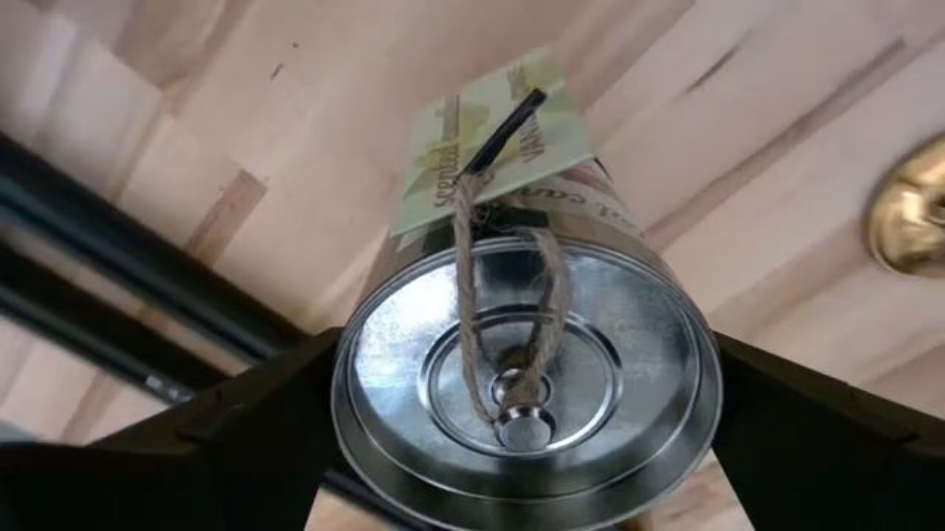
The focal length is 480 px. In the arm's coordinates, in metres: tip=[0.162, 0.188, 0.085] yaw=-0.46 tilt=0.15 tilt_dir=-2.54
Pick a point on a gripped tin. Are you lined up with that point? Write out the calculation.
Gripped tin: at (631, 382)
Going straight down, the gripper lands at: (520, 353)
Error right in the picture ≈ 0.021 m
Error up in the picture ≈ 0.006 m (measured parallel to the ground, though from here the point appears below the landing spot)
Picture right, in the arm's axes = (cos(yaw), sin(yaw)) = (cos(-0.46), sin(-0.46)) = (0.896, -0.444)
Picture up, in the arm's axes = (-sin(yaw), cos(yaw)) = (0.444, 0.896)
Move = error right × picture right + error up × picture up = 0.021 × (0.896, -0.444) + 0.006 × (0.444, 0.896) = (0.021, -0.004) m
Goal = tip + move = (0.162, 0.188) + (0.021, -0.004) = (0.183, 0.184) m
Distance to move = √(0.021² + (-0.004)²) = 0.021 m
Lined up (within 0.02 m)? 0.021 ≥ 0.02, so no
